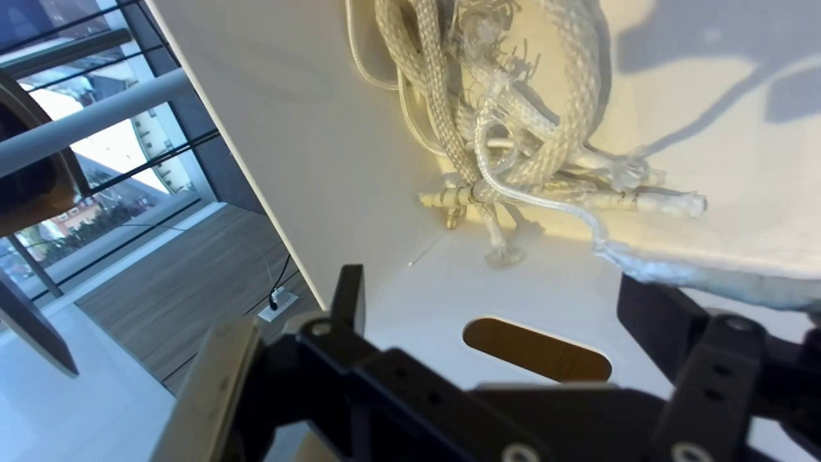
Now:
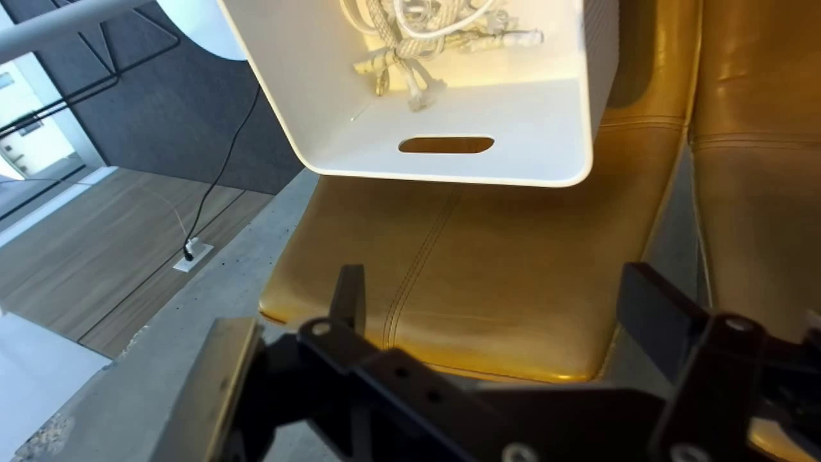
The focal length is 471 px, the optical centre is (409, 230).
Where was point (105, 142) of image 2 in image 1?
[218, 180]
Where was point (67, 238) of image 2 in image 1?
[173, 271]
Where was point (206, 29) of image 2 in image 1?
hidden
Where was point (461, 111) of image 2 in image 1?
[561, 289]
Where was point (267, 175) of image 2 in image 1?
hidden
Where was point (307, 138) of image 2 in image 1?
hidden
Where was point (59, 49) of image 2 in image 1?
[187, 97]
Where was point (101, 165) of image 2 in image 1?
[213, 200]
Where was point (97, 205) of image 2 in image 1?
[203, 240]
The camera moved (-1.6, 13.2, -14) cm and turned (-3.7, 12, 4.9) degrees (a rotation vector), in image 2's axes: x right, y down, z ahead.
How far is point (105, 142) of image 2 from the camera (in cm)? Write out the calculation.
Same point in image 1: (218, 180)
Lens distortion: small
Without the rotation = (218, 180) rotated by (3.7, -12, -4.9) degrees = (82, 164)
Disparity in x = 82 - 105 = -23 px
Pixels from centre = 82 - 409 = -327 px
Depth = (focal length · move right - pixels from centre · move ahead) / disparity = (471 · (-1.6) - (-327) · (-14)) / (-23) = (-753.6 - 4578) / (-23) = -5331.6 / (-23) = 231.8 cm
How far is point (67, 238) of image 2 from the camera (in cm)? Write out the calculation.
Same point in image 1: (173, 271)
Lens distortion: small
Without the rotation = (173, 271) rotated by (3.7, -12, -4.9) degrees = (39, 271)
Disparity in y = 271 - 238 = 33 px
Pixels from centre = 271 - 230 = 41 px
Depth = (focal length · move down - pixels from centre · move ahead) / disparity = (471 · 13.2 - 41 · (-14)) / 33 = (6217.2 - (-574)) / 33 = 6791.2 / 33 = 205.8 cm
